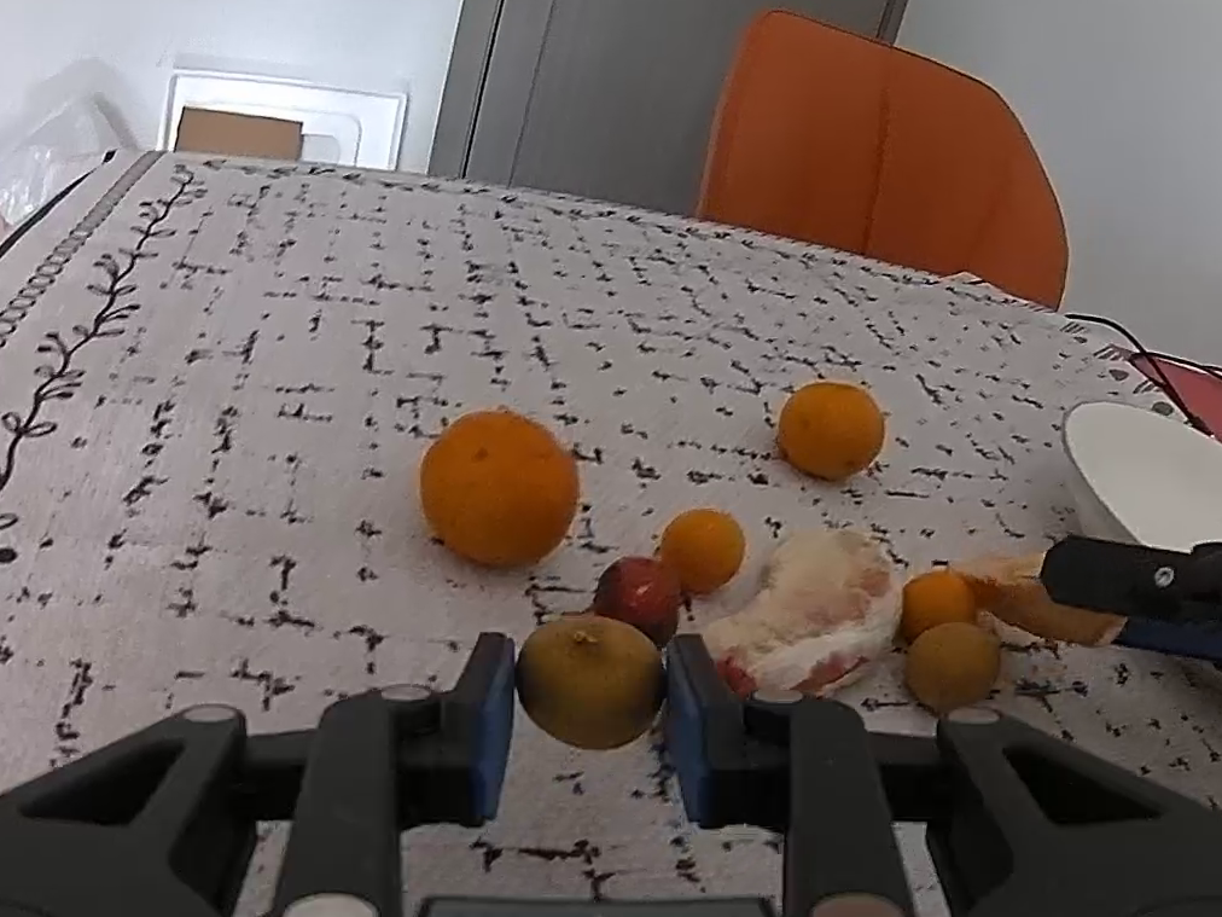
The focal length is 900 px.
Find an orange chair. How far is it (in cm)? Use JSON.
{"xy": [882, 169], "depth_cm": 87.5}
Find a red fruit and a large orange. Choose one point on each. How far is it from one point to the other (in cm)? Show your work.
Red fruit: pixel (638, 597), depth ≈ 21.4 cm
Large orange: pixel (499, 488), depth ≈ 22.6 cm
Gap in the image plane ≈ 4.3 cm
Depth gap = 22.6 − 21.4 = 1.2 cm
Total distance = √(gap in the image plane² + depth gap²) = √(4.3² + 1.2²) = 4.5 cm
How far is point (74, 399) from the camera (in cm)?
24.4
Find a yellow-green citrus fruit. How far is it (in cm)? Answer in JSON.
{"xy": [589, 677], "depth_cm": 12.8}
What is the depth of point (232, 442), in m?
0.250
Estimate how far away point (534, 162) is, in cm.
170.9
